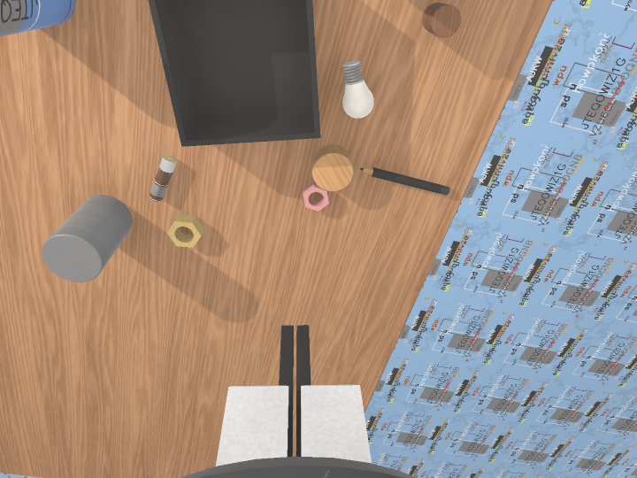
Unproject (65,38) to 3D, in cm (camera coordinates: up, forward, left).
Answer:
(18.1, 39.6, 22.9)

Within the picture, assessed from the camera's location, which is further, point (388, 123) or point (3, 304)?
point (3, 304)

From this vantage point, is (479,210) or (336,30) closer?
(336,30)

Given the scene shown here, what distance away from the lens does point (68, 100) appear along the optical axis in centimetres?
42.4

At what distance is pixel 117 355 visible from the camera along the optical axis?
0.601 meters

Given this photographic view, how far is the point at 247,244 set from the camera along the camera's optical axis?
51.2cm

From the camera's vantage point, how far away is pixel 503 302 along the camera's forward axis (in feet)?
4.800

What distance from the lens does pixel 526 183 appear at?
1.240 metres

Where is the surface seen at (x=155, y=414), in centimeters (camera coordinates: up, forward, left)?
(-26.7, 66.6, 24.8)

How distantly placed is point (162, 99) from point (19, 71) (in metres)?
0.130

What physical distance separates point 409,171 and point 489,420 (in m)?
1.654

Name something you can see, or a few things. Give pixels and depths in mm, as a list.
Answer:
- bulb [356,92]: 399 mm
- cylinder [332,167]: 435 mm
- bin [239,69]: 409 mm
- battery [162,178]: 452 mm
- pen [407,181]: 462 mm
- nut [312,203]: 476 mm

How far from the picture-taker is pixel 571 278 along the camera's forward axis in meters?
1.416

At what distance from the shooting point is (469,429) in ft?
5.944

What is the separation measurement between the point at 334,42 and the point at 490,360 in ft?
4.885

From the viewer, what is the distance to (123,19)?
388 millimetres

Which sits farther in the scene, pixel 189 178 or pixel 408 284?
pixel 408 284

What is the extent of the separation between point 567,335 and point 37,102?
167.5 cm
